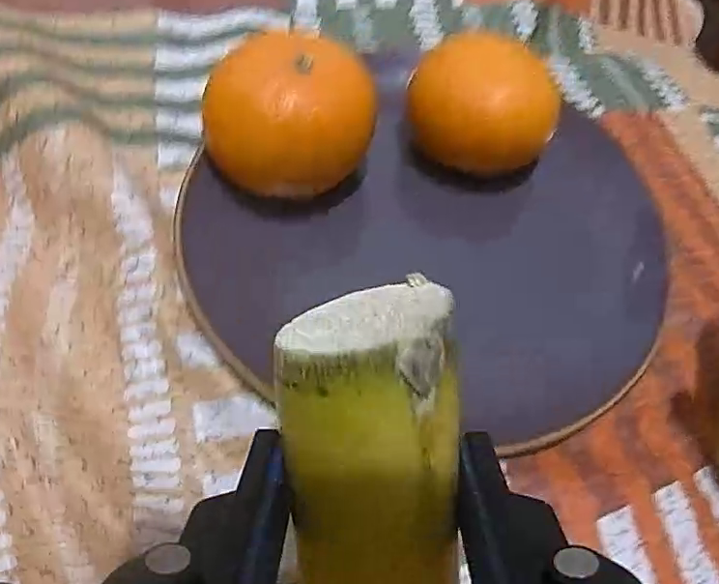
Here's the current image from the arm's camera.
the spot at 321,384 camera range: 9.4 centimeters
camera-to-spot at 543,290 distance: 21.8 centimeters
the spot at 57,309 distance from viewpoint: 19.8 centimeters
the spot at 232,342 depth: 18.7 centimeters
